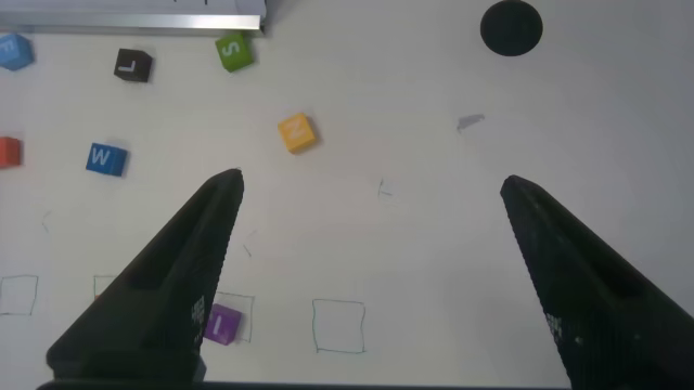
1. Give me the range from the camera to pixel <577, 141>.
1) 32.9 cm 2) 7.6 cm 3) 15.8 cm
1) 32.9 cm
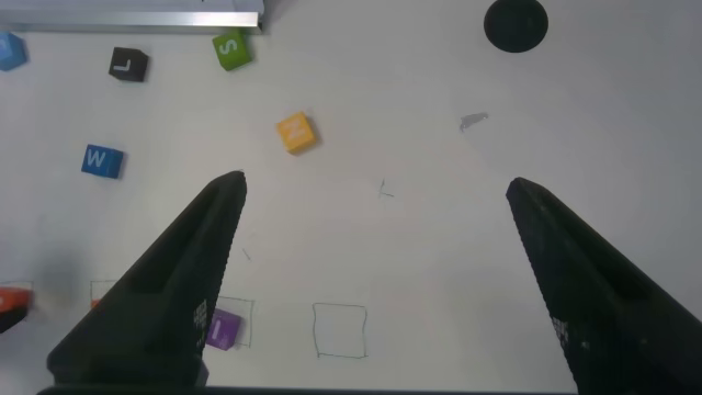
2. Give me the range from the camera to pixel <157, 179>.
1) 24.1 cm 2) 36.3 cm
2) 36.3 cm
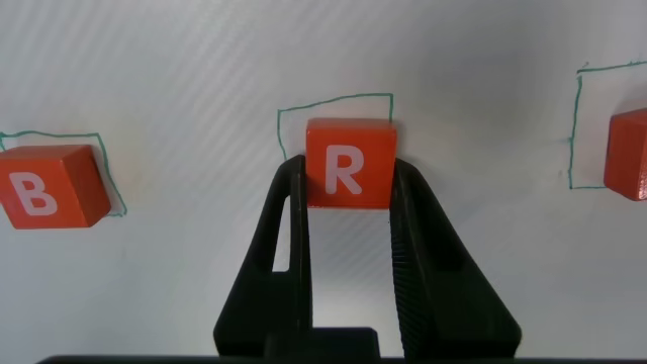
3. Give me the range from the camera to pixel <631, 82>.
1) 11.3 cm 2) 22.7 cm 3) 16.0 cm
1) 11.3 cm
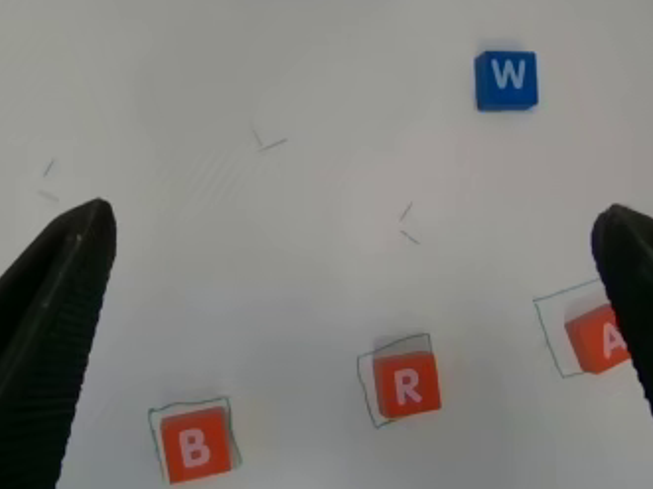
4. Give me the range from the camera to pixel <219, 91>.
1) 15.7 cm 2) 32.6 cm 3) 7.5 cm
2) 32.6 cm
